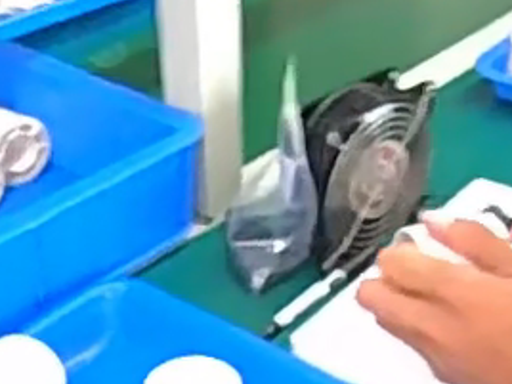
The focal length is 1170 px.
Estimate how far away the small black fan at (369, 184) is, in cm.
84.1
